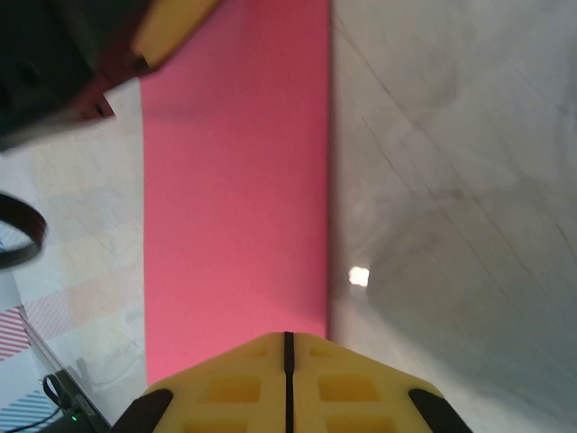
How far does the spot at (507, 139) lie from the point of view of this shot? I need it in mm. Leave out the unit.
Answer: 67
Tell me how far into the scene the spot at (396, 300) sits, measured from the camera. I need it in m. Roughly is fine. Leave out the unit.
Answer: 0.09
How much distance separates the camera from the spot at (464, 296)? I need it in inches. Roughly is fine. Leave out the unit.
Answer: 3
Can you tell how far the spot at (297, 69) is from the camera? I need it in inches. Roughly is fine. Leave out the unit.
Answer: 4
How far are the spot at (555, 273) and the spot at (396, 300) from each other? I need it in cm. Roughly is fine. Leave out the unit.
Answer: 4
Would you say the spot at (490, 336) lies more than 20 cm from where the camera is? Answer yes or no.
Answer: no
